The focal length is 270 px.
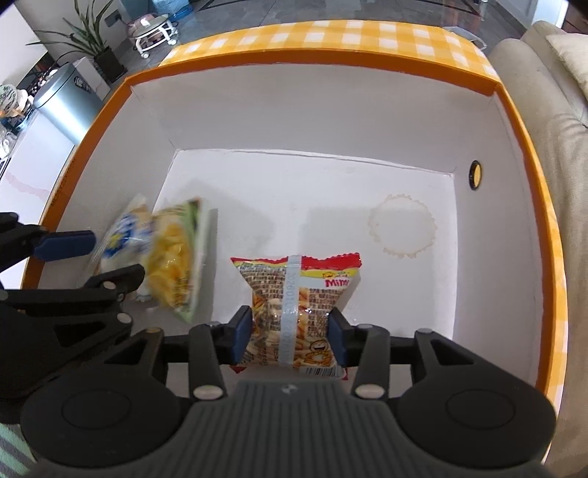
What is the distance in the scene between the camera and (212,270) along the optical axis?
0.731 feet

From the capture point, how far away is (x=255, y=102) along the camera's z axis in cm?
19.2

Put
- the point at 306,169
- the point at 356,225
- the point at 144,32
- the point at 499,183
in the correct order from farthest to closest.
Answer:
1. the point at 144,32
2. the point at 306,169
3. the point at 356,225
4. the point at 499,183

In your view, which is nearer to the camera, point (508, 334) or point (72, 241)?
point (508, 334)

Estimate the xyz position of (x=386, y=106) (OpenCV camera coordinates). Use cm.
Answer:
(6.7, -10.0, 16.8)

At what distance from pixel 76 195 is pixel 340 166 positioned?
22.2 cm

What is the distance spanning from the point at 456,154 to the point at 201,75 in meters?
0.210

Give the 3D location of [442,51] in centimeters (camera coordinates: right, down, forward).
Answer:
(22.5, -29.3, 28.5)

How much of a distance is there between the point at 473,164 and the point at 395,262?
100mm

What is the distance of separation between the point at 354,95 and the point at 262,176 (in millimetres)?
112

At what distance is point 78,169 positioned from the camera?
15.6 centimetres

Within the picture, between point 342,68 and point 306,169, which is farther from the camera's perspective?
point 306,169

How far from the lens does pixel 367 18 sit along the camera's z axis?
107.2 cm

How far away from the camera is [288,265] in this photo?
5.84 inches

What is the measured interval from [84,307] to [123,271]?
0.153ft

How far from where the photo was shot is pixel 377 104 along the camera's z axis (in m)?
0.169

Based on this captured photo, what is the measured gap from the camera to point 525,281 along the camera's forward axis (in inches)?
3.80

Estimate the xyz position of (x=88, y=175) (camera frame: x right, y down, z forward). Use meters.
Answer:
(-0.158, -0.057, 0.167)

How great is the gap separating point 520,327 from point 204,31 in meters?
1.864

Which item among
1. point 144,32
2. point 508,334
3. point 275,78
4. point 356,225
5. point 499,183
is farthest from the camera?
point 144,32

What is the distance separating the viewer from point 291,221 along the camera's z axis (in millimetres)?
227

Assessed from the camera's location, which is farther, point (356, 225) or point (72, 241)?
point (356, 225)

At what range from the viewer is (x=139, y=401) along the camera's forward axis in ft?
0.158
